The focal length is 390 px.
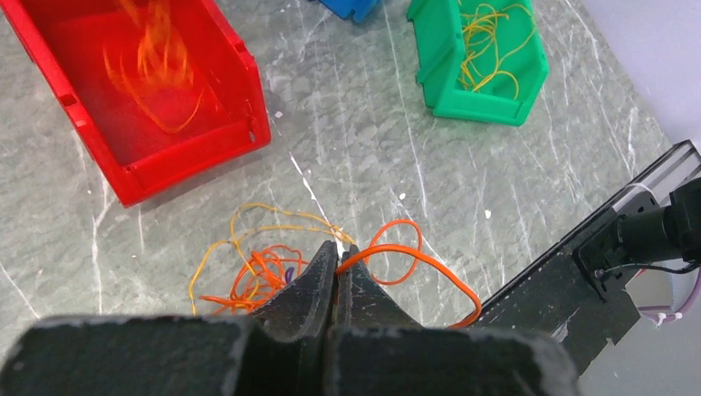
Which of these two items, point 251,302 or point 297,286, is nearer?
point 297,286

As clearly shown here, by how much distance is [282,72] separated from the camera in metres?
0.383

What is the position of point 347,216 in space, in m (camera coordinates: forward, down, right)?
(0.361, 0.017, -0.003)

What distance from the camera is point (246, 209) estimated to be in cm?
32.8

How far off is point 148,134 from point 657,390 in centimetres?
60.0

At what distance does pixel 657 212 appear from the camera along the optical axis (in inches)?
17.32

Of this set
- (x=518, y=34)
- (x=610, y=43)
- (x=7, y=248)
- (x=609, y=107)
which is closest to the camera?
(x=7, y=248)

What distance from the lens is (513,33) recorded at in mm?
447

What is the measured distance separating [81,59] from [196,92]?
87mm

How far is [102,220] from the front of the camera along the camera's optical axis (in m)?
0.286

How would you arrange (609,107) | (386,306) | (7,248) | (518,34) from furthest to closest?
(609,107), (518,34), (7,248), (386,306)

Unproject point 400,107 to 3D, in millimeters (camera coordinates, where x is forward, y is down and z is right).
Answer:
(425, -98, 55)

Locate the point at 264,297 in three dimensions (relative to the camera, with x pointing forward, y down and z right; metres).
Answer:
(0.311, 0.079, -0.069)

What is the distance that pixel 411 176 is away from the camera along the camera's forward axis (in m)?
0.402

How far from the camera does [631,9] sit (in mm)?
625

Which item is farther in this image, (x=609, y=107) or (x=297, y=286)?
(x=609, y=107)

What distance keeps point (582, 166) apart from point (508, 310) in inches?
9.70

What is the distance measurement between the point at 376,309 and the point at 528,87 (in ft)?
1.381

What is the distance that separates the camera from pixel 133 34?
13.21 inches

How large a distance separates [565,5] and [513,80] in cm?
30.0

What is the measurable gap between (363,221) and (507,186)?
0.193 m

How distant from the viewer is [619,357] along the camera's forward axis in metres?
0.429

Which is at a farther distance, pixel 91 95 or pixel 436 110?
pixel 436 110
